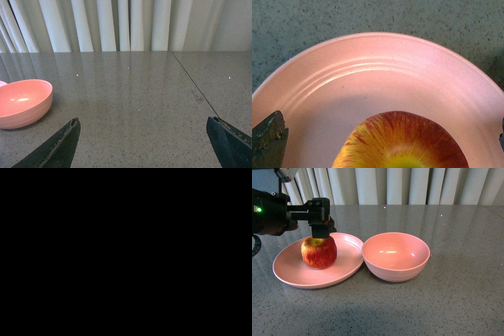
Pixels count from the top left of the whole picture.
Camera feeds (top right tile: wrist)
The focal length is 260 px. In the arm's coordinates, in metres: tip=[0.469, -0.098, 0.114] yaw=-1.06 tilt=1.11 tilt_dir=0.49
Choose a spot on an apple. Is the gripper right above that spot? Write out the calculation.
Apple: at (402, 166)
Going straight down, the gripper lands at: (380, 136)
Error right in the picture ≈ 0.010 m
Error up in the picture ≈ -0.013 m
Picture right, in the arm's axes = (cos(yaw), sin(yaw)) = (cos(-1.06), sin(-1.06)) = (0.489, -0.872)
Picture up, in the arm's axes = (-sin(yaw), cos(yaw)) = (0.872, 0.489)
Move = error right × picture right + error up × picture up = 0.010 × (0.489, -0.872) + (-0.013) × (0.872, 0.489) = (-0.006, -0.015) m
Target = tip + move = (0.469, -0.098) + (-0.006, -0.015) = (0.463, -0.113) m
Distance to move = √((-0.006)² + (-0.015)²) = 0.016 m
Lined up (within 0.02 m)? 0.016 < 0.02, so yes
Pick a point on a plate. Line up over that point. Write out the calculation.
Plate: at (353, 76)
Going straight down, the gripper lands at: (380, 136)
Error right in the picture ≈ -0.013 m
Error up in the picture ≈ 0.065 m
Picture right, in the arm's axes = (cos(yaw), sin(yaw)) = (cos(-1.06), sin(-1.06)) = (0.489, -0.872)
Picture up, in the arm's axes = (-sin(yaw), cos(yaw)) = (0.872, 0.489)
Move = error right × picture right + error up × picture up = -0.013 × (0.489, -0.872) + 0.065 × (0.872, 0.489) = (0.050, 0.043) m
Target = tip + move = (0.469, -0.098) + (0.050, 0.043) = (0.519, -0.055) m
Distance to move = √(0.050² + 0.043²) = 0.066 m
Already lined up (within 0.02 m)? 0.066 ≥ 0.02, so no
